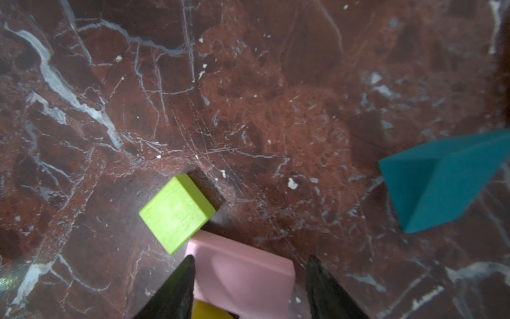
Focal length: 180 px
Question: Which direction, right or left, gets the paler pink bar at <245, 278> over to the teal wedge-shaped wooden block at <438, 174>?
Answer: right

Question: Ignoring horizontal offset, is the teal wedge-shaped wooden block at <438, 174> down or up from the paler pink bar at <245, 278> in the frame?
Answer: up

